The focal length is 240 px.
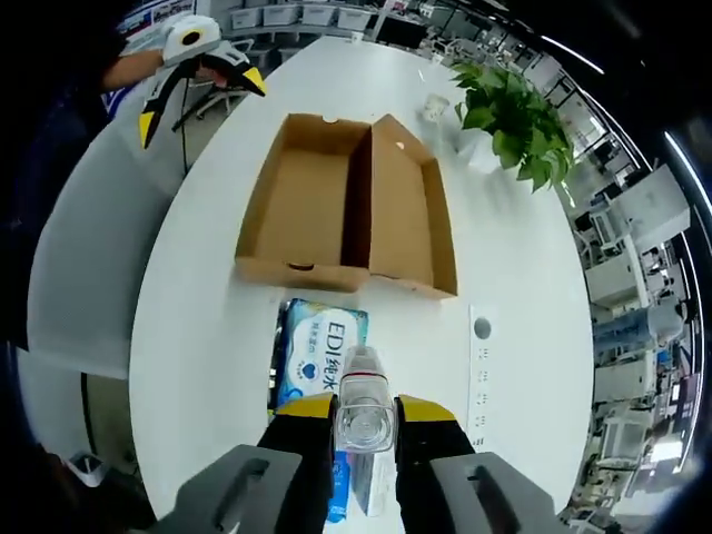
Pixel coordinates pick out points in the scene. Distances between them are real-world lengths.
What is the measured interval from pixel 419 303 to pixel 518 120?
17.99 inches

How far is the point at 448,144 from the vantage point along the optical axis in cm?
54.5

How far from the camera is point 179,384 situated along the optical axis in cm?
23.1

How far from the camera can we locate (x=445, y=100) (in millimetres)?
503

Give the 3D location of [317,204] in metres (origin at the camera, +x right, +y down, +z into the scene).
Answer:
(-0.083, -0.137, 0.368)

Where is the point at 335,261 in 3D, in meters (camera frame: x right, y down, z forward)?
(-0.047, -0.037, 0.347)

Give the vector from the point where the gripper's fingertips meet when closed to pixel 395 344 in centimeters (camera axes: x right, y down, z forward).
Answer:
(3.0, 2.9, 20.9)

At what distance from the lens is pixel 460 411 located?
33.1 centimetres

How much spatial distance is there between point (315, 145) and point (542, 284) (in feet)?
2.032

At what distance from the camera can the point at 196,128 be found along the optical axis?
1248mm

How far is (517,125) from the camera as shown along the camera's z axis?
342mm

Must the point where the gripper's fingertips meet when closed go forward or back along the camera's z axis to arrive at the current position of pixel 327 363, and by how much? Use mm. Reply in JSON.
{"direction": "forward", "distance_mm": 112}

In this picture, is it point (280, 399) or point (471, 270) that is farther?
point (471, 270)

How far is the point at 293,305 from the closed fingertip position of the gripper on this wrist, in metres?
0.171

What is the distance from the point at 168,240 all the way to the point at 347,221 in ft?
1.022

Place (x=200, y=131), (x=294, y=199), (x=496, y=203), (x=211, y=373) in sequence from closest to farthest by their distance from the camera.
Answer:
(x=211, y=373), (x=294, y=199), (x=496, y=203), (x=200, y=131)

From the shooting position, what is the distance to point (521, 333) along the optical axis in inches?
16.36

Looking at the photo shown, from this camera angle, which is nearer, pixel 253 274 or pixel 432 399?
pixel 253 274

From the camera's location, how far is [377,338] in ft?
1.089

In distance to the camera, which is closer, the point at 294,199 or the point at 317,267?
the point at 317,267

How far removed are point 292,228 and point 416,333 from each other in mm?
251

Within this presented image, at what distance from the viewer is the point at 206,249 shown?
11.70 inches

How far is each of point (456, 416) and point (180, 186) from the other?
2.120 ft

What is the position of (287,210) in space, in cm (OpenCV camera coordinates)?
(-12.8, -12.2, 35.0)

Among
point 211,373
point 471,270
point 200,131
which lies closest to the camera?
point 211,373

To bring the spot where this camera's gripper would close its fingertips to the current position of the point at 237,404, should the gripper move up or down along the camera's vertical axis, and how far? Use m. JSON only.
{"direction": "down", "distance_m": 0.102}

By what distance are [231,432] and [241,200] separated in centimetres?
35.7
